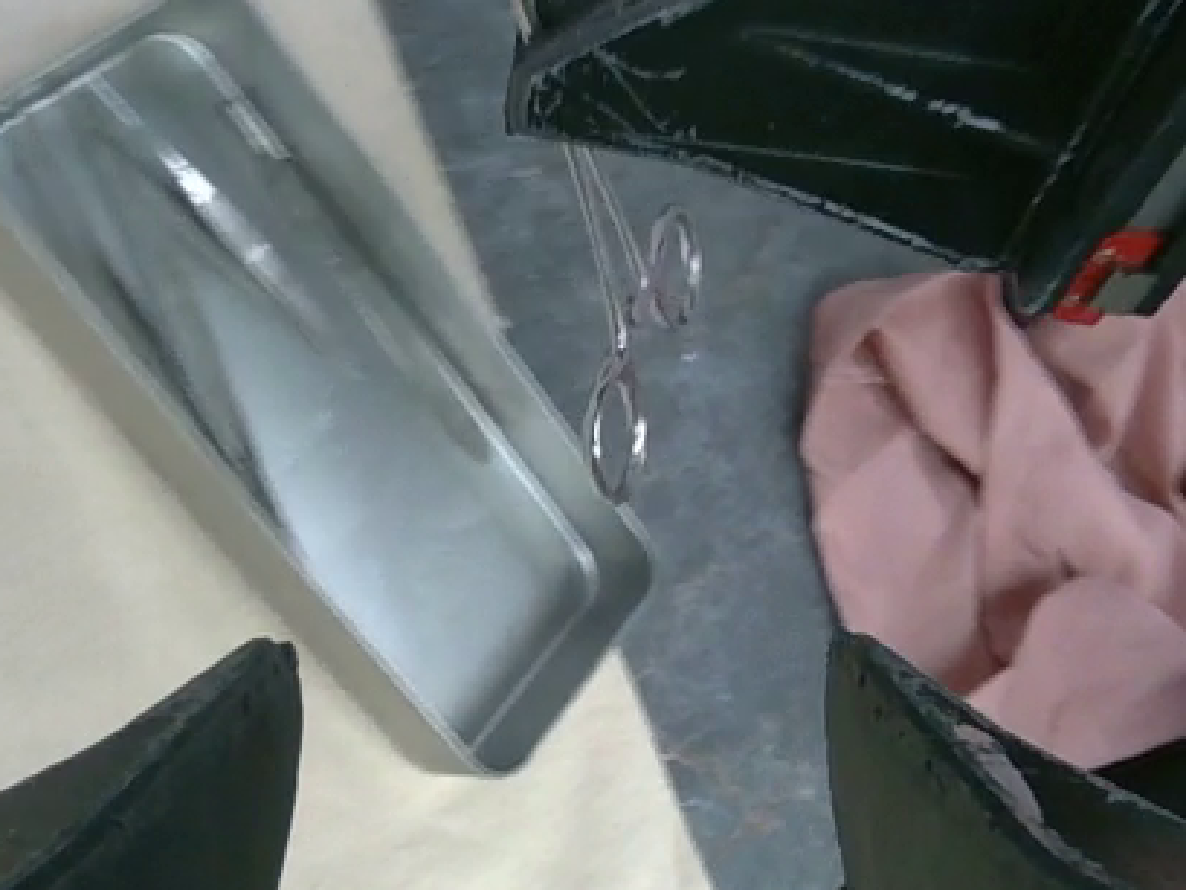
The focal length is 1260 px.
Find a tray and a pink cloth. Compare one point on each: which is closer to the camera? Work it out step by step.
Tray: at (166, 198), depth ~ 31.4 cm
Pink cloth: at (1103, 497), depth ~ 51.8 cm
Comparison: 31.4 < 51.8
Closer to the camera: tray
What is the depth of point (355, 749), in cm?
32.6
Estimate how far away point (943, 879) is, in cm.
10.1
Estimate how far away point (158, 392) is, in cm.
29.5
